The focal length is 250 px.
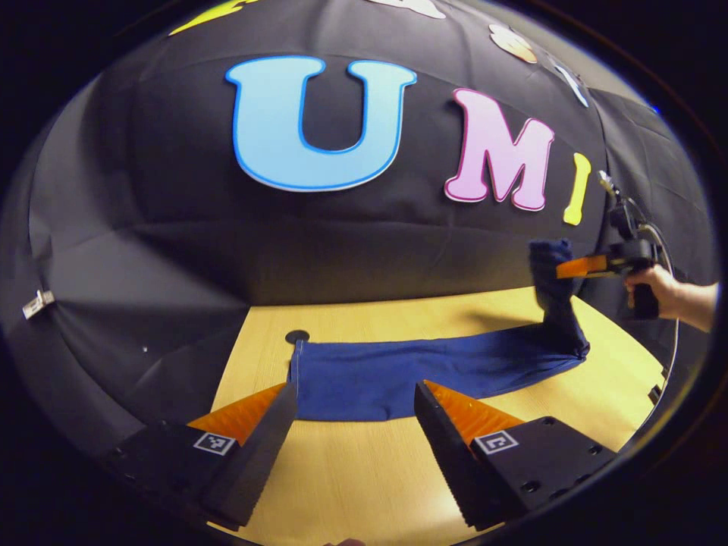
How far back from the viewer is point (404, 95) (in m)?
0.320

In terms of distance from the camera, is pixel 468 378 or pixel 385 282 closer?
pixel 468 378

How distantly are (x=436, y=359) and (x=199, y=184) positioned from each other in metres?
0.596

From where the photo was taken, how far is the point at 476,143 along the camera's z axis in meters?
0.391

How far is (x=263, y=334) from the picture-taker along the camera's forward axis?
50.8 cm

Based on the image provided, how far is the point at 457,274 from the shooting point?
24.26 inches

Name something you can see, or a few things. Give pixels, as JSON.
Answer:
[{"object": "wooden table", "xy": [355, 478]}]

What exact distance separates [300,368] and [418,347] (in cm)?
24.2

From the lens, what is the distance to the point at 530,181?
0.460 metres

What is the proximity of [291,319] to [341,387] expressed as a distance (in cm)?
25.2

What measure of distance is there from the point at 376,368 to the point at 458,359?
17.3 centimetres

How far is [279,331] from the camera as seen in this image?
0.523 metres

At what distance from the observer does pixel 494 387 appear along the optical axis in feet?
1.185

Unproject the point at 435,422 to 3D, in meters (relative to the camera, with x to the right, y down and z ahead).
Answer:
(0.037, 0.084, 0.095)

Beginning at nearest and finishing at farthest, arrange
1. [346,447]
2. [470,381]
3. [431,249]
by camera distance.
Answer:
[346,447] → [470,381] → [431,249]

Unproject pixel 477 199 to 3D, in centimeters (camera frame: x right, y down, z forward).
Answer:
(25.2, -18.6, 47.3)

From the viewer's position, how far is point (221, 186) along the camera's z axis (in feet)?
1.178

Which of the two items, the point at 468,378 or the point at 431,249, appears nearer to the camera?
the point at 468,378
